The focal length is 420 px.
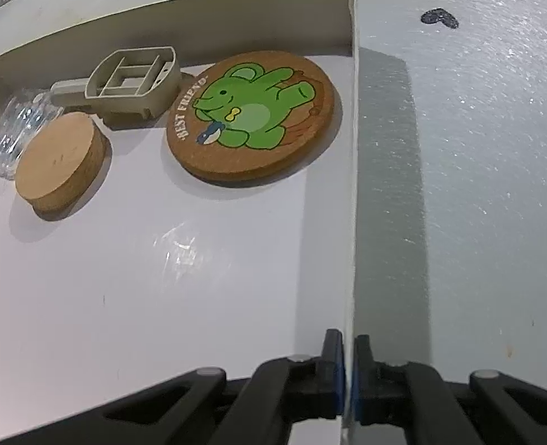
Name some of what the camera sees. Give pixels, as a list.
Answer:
- shallow white cardboard tray [349, 165]

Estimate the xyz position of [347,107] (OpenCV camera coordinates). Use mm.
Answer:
(39, -64, 223)

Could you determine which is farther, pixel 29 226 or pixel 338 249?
pixel 29 226

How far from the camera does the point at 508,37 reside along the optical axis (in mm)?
234

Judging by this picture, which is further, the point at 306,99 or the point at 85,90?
the point at 85,90

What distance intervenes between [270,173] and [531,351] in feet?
0.485

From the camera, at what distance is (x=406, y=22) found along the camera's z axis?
0.840ft

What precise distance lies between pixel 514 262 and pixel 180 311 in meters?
0.155

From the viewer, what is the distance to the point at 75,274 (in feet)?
0.692

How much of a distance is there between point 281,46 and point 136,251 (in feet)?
0.509

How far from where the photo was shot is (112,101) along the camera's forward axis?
0.243 metres

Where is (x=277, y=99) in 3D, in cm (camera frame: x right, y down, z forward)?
(0.1, -6.8, 22.5)

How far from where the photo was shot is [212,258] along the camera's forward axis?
19.6 centimetres

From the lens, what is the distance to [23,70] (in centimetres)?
29.0

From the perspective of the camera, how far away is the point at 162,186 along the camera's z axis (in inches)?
8.83

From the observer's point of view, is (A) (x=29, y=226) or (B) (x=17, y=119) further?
(B) (x=17, y=119)

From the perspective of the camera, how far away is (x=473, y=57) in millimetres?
229

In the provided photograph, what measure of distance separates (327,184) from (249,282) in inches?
2.38
